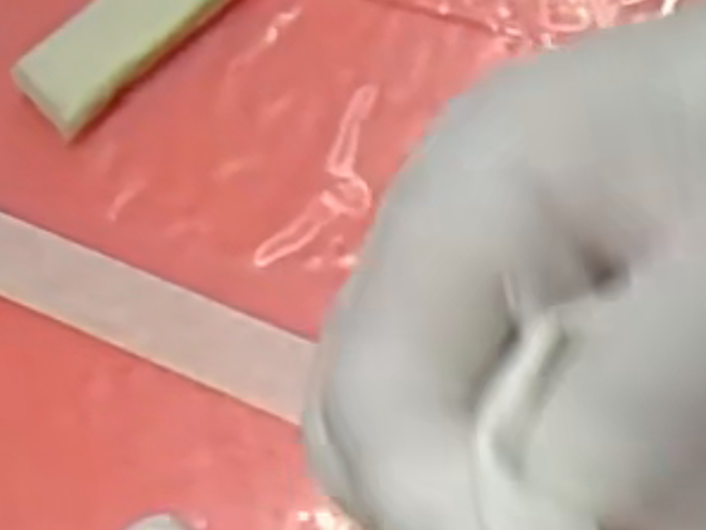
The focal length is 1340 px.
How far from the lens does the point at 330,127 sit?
1.096 ft

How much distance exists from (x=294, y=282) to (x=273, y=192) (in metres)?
0.026

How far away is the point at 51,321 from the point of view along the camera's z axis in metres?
0.314

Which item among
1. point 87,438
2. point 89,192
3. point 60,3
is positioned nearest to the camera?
point 87,438

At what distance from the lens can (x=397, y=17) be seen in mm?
349

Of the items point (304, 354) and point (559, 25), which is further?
point (559, 25)

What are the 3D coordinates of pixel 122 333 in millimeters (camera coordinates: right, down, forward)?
(-52, 16, 310)

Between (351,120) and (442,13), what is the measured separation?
40 millimetres

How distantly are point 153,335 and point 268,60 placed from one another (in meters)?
0.079

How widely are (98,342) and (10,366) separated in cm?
2.0

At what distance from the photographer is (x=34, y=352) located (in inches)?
12.21

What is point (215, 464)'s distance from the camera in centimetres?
29.2

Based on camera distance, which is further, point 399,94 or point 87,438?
point 399,94

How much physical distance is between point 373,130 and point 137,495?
4.14 inches

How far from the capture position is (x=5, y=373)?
30.7 centimetres

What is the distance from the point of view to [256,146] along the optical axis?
13.06 inches

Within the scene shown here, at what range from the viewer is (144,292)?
314 mm

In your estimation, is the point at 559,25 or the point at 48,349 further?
the point at 559,25

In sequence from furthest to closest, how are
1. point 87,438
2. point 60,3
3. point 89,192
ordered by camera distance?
point 60,3 > point 89,192 > point 87,438

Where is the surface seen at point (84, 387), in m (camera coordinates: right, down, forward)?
(-0.060, 0.027, 0.303)

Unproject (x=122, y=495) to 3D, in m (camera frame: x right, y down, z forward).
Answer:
(-0.049, 0.049, 0.290)

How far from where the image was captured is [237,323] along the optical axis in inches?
12.11
